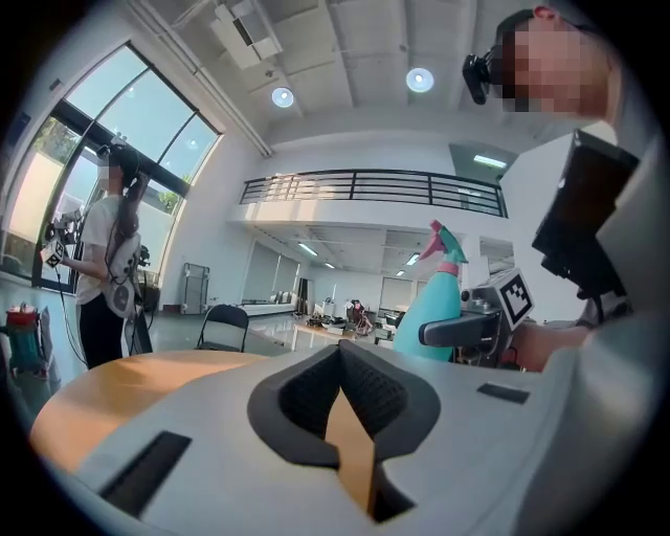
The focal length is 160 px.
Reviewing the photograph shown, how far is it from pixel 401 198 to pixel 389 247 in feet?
4.27

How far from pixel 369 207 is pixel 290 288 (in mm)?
5434

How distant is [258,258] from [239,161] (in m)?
2.94

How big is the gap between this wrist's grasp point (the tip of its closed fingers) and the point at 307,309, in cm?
678.3

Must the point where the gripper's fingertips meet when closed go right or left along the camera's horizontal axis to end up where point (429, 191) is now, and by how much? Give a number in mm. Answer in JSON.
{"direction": "right", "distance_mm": 1702}

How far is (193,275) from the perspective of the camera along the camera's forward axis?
2708 millimetres

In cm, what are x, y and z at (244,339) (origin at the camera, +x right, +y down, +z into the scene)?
(-86.8, 69.3, 129.5)

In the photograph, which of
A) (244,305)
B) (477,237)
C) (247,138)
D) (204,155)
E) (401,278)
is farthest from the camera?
(401,278)

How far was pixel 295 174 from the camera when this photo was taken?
10.740 feet

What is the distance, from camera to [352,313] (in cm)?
469.6

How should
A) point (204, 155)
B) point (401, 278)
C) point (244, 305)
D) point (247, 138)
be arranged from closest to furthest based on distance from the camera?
point (204, 155) < point (247, 138) < point (244, 305) < point (401, 278)

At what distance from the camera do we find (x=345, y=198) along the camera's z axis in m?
2.92

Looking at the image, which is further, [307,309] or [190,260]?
[307,309]

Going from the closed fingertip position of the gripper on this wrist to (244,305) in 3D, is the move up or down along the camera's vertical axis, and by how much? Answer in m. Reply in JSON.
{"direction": "down", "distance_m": 1.153}

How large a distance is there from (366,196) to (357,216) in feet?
1.99

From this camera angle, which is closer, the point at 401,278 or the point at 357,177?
the point at 357,177

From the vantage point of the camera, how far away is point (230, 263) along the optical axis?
12.268ft

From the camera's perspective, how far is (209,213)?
2954 mm

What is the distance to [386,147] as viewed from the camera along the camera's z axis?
2920 millimetres

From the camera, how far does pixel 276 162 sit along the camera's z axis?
370.4cm

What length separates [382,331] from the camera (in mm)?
2379

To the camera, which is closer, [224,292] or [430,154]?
[430,154]

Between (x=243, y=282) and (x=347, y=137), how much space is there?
4.73 metres

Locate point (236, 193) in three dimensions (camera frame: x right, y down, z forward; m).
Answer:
(-2.609, -1.917, 3.501)

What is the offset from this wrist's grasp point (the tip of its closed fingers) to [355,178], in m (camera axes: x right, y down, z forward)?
(0.371, -1.812, 2.789)

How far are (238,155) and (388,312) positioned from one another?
7.09 meters

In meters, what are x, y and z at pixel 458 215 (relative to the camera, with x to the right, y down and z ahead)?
(1.994, -0.846, 2.153)
